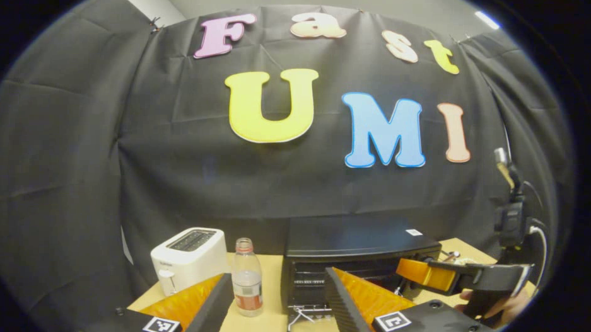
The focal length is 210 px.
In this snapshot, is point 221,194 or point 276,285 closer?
point 276,285

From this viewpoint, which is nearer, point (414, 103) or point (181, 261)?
point (181, 261)

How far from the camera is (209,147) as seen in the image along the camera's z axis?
0.688m

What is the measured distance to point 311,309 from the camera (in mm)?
346

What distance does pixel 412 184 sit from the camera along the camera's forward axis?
2.342 ft

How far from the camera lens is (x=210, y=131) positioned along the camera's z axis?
2.259 ft

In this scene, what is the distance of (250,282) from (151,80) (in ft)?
3.295

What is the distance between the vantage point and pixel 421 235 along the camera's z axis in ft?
1.301

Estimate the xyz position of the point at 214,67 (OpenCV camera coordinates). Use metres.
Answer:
(-0.326, -0.491, 0.716)

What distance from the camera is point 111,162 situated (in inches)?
21.73

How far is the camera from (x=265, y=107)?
715 millimetres

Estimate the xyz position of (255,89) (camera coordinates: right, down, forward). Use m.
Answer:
(-0.141, -0.330, 0.703)

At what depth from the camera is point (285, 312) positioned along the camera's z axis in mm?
365

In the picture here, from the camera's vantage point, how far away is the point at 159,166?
0.669 m

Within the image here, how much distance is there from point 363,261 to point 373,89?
28.10 inches

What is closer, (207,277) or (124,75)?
(207,277)

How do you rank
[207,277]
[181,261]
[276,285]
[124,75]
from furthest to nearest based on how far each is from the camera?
[124,75] → [276,285] → [207,277] → [181,261]

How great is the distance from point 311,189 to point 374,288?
60.9cm

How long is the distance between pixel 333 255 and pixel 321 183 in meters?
0.386

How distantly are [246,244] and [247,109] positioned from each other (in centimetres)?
54.5

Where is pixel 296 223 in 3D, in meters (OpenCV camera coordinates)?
(0.006, 0.181, 0.542)

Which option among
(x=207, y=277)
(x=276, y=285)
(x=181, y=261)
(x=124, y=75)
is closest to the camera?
(x=181, y=261)

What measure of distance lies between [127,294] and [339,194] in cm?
102.3
